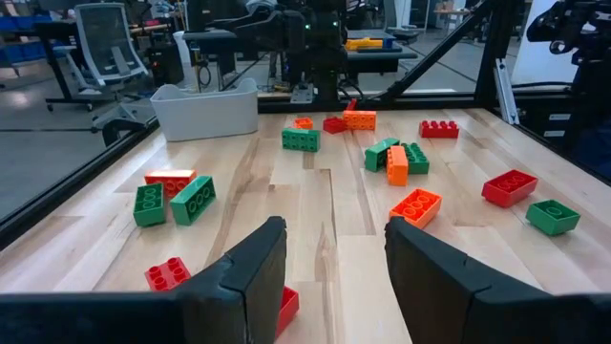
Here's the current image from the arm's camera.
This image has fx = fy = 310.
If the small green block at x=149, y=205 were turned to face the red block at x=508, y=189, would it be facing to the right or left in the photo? right
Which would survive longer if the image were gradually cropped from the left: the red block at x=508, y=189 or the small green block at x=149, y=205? the red block
